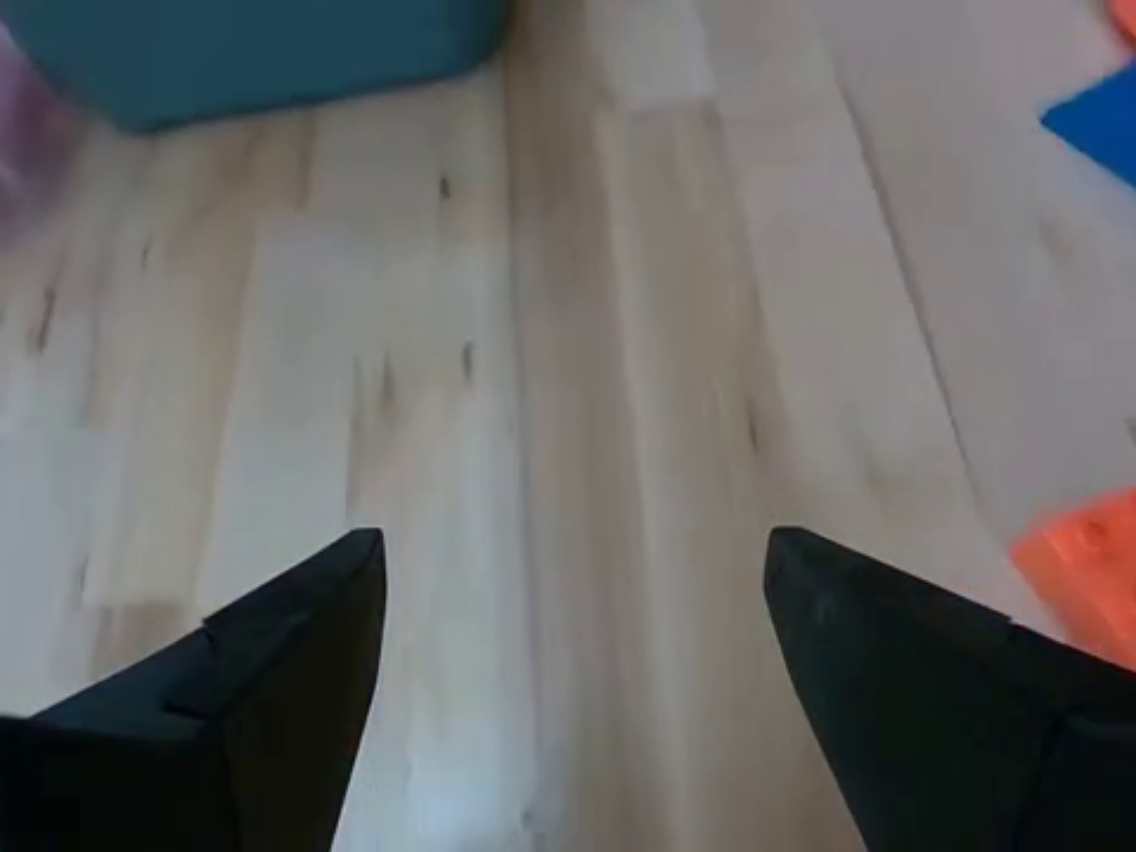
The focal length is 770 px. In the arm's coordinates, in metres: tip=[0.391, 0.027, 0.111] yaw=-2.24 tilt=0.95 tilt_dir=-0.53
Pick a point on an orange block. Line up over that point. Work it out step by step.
Orange block: at (1125, 564)
Where the gripper would land: (625, 728)
Gap right in the picture ≈ 0.117 m
Gap up in the picture ≈ 0.026 m
Picture right, in the arm's axes = (cos(yaw), sin(yaw)) = (cos(-2.24), sin(-2.24)) = (-0.620, -0.784)
Picture up, in the arm's axes = (-sin(yaw), cos(yaw)) = (0.784, -0.620)
Move = gap right · picture right + gap up · picture up = 0.117 · (-0.620, -0.784) + 0.026 · (0.784, -0.620) = (-0.052, -0.108) m
New position = tip + move = (0.391, 0.027) + (-0.052, -0.108) = (0.339, -0.081) m
Distance to move = √((-0.052)² + (-0.108)²) = 0.120 m
Already lined up (within 0.02 m)? 0.120 ≥ 0.02, so no
